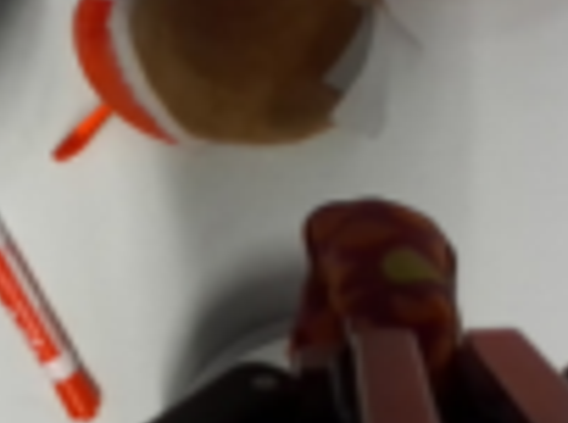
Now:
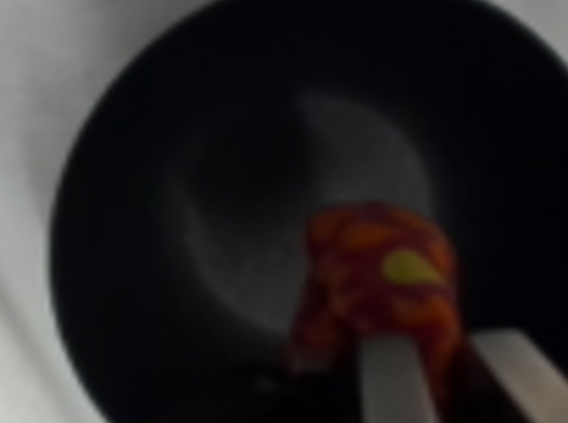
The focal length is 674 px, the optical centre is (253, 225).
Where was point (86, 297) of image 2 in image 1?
out of view
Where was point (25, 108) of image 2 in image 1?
out of view
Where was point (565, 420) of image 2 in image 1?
on the gripper
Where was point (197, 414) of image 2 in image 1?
on the gripper
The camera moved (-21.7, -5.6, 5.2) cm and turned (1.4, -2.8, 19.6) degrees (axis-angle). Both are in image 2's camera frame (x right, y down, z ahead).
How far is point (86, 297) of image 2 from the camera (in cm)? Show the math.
Match in image 1: out of view, so can't triangulate
Estimated depth ≈ 20.8 cm
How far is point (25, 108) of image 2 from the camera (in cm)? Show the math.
Match in image 1: out of view, so can't triangulate
Estimated depth ≈ 24.4 cm
